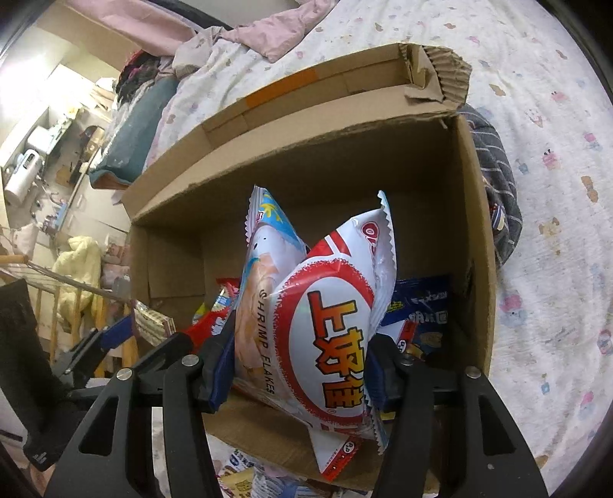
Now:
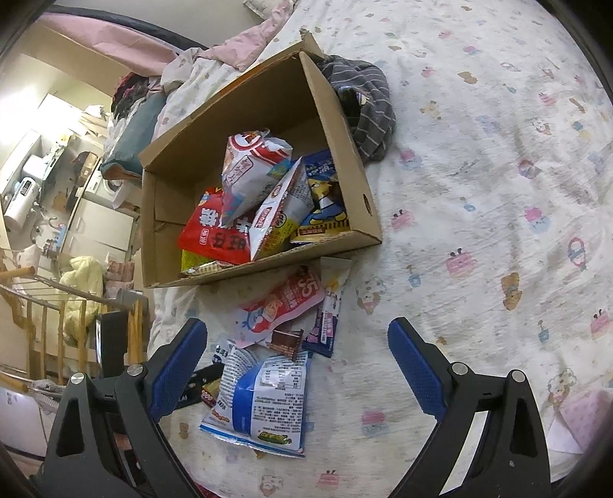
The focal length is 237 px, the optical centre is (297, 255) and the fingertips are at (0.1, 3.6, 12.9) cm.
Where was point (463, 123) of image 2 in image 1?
[577, 270]
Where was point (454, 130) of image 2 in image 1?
[566, 278]
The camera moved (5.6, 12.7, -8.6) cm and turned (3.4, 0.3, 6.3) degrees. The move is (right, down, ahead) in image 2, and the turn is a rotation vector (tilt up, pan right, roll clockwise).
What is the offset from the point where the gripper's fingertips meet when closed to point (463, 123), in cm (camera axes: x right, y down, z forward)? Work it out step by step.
Same point in image 1: (577, 270)
Lens distortion: too large to triangulate
Depth ≈ 16.9 cm
Right of the camera ≈ 17.1 cm
Down from the camera ≈ -13.5 cm
From the fingertips = (right, down, depth) - fingertips = (17.1, -13.5, 16.9) - (0.1, 3.6, 12.9) = (17.0, -17.1, 4.0) cm
Between the fingers? no
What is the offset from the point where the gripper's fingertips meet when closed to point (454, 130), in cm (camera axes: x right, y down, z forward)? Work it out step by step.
Same point in image 1: (566, 278)
Lens distortion: too large to triangulate
Depth ≈ 17.6 cm
Right of the camera ≈ 16.0 cm
Down from the camera ≈ -12.6 cm
From the fingertips = (right, down, depth) - fingertips = (16.0, -12.6, 17.6) - (0.1, 3.6, 12.9) = (15.9, -16.2, 4.7) cm
Between the fingers? no
